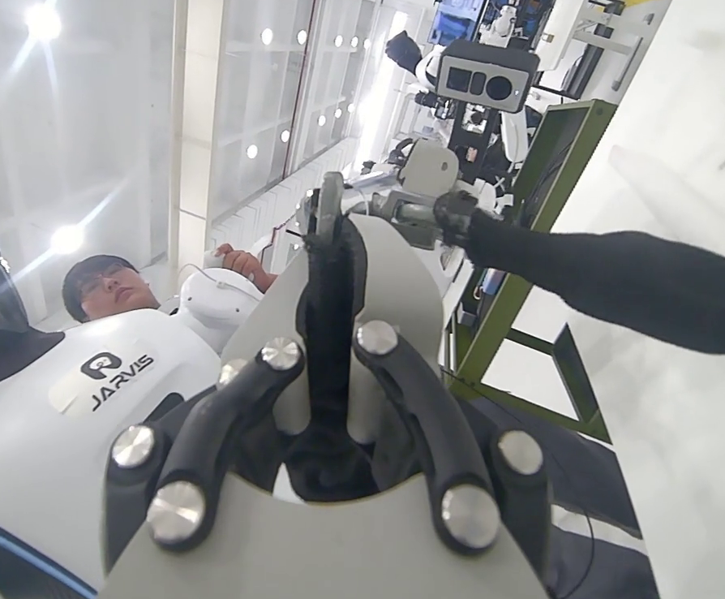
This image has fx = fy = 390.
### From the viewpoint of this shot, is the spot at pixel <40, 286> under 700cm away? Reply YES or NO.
YES

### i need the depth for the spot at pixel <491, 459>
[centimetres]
7.4cm from the camera.

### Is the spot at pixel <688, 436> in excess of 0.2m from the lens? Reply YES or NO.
YES

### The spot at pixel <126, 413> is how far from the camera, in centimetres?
I'd estimate 34.9cm.

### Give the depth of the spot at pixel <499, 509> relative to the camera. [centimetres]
About 6.9cm.

